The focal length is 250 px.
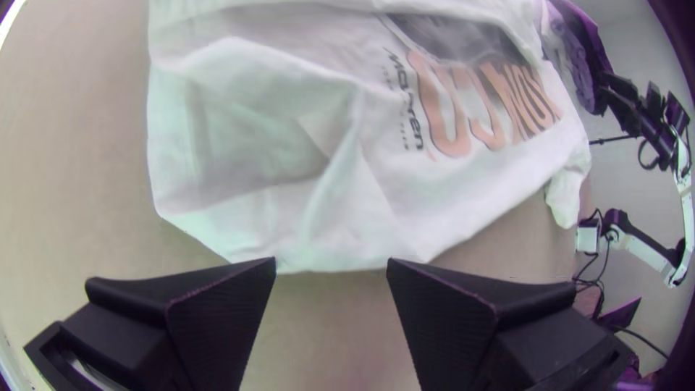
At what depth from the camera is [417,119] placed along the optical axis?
0.178m

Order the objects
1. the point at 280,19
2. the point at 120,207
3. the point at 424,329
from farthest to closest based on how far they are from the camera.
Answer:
the point at 280,19 → the point at 120,207 → the point at 424,329

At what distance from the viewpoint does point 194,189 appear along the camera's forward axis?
125 mm

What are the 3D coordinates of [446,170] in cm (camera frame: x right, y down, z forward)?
(9.2, -2.4, 18.1)

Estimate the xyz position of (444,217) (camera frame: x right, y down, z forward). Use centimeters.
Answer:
(8.8, 1.3, 17.6)

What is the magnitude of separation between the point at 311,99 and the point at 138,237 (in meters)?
0.131

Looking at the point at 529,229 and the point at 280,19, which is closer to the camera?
the point at 280,19

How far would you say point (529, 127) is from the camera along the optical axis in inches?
9.88

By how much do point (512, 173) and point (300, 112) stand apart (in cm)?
21.9

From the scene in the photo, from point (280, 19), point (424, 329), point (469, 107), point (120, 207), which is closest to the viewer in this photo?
point (424, 329)

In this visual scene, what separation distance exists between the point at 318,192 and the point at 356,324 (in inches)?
3.69

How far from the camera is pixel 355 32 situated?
0.164 metres

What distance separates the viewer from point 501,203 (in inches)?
7.50

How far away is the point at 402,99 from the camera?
0.174 metres

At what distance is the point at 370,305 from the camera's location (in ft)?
0.520

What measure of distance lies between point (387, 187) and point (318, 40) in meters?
0.117

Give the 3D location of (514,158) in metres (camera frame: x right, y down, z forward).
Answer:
(0.203, -0.046, 0.218)

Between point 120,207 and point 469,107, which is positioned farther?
point 469,107

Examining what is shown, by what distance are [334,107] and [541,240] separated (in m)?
0.338

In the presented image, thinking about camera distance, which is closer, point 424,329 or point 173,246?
point 424,329

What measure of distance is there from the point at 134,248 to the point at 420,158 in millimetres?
200

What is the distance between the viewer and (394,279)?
3.91 inches

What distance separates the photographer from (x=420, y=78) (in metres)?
0.182
